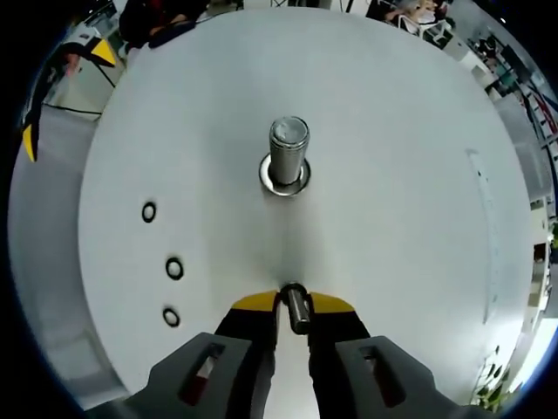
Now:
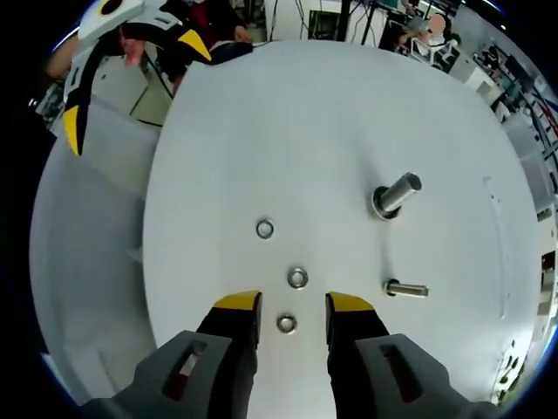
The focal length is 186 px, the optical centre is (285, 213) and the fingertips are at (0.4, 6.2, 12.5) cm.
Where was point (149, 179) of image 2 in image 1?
[84, 175]
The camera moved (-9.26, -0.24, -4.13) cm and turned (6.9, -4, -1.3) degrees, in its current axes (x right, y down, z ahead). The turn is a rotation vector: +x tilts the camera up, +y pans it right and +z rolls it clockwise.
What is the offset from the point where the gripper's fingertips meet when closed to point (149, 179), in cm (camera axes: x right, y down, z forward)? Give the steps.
Same point in image 1: (84, 175)
Lens distortion: too large to triangulate
Depth: about 20.1 cm
Right of the camera: about -18.6 cm
Down from the camera: about -4.7 cm
Offset = (right, down, depth) - fingertips = (-18.6, -4.7, 20.1) - (0.4, 6.2, 12.5) = (-19.0, -10.9, 7.6) cm
Would closing now pinch that exact spot? no
